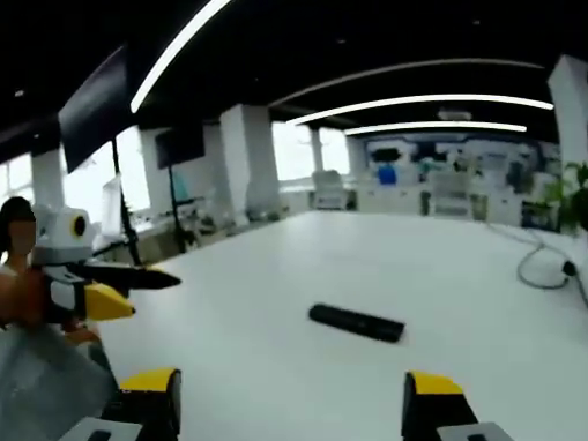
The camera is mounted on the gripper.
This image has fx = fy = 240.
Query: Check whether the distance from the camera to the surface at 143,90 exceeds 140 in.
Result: No.
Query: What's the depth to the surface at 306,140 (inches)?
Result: 210.0 in.
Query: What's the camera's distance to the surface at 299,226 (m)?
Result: 1.050 m.
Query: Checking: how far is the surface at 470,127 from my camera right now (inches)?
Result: 148.0 in.
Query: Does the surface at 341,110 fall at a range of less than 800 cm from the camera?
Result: Yes.
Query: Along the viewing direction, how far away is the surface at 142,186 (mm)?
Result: 3290 mm.
